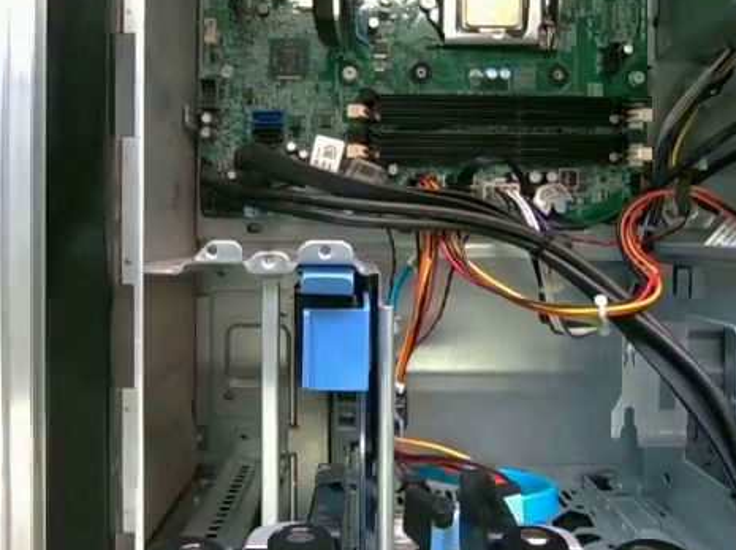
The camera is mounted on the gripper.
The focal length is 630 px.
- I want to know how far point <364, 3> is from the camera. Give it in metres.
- It's roughly 0.331 metres from the lens.
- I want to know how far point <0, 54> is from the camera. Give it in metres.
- It's roughly 0.347 metres from the lens.
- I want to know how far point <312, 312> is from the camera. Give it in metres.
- It's roughly 0.200 metres from the lens.
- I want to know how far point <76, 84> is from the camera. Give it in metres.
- It's roughly 0.179 metres from the lens.
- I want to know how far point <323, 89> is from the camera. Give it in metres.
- It's roughly 0.333 metres from the lens.
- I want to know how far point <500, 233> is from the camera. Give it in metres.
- It's roughly 0.281 metres from the lens.
